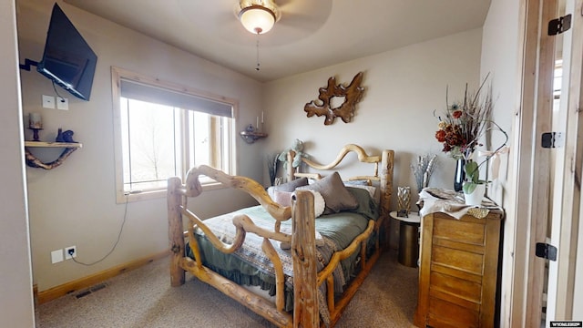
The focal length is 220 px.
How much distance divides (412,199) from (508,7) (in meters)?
1.92

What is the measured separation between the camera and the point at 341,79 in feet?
10.2

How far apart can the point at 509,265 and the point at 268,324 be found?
155 cm

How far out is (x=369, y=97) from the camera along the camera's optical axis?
2918mm

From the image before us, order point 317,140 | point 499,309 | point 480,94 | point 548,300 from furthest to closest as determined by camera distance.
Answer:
point 317,140 > point 480,94 > point 499,309 > point 548,300

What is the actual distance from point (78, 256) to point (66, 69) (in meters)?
1.66

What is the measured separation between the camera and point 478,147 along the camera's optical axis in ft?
6.62

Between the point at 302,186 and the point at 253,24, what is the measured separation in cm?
177

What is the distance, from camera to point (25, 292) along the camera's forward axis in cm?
39

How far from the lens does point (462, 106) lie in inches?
92.0

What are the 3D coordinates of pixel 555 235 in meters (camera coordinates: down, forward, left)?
(0.32, 0.97, -1.19)

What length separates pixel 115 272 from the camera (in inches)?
87.5

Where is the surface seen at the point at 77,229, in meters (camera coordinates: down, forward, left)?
(0.61, 2.02, 1.99)

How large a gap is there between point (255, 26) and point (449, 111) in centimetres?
217

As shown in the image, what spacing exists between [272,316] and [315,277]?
457mm

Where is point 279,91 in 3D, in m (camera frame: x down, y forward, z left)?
(-1.27, 3.78, 0.22)

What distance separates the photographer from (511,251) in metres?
1.16

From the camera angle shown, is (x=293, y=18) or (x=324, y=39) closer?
(x=293, y=18)

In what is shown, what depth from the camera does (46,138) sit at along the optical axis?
183 cm

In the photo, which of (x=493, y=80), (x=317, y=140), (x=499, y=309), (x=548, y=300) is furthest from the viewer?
(x=317, y=140)

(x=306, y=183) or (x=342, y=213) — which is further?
(x=306, y=183)

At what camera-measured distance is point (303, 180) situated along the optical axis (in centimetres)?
285
